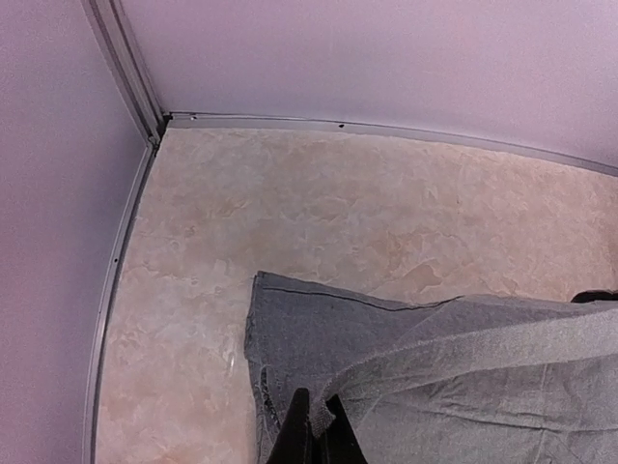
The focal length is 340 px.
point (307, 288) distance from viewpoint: 336 millimeters
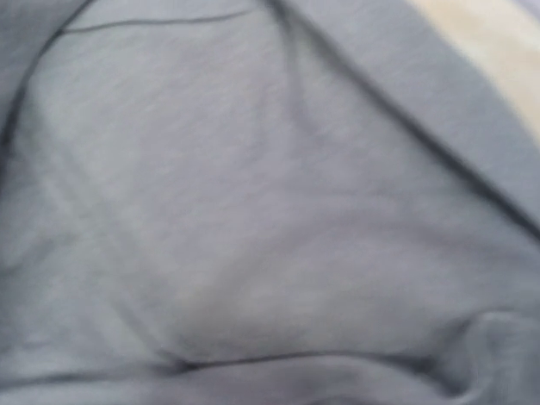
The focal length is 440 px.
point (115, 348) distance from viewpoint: 106 millimeters
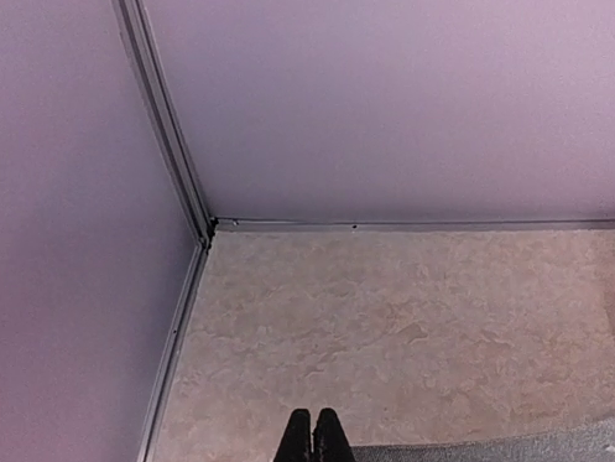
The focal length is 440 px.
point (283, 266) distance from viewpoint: 696 millimeters
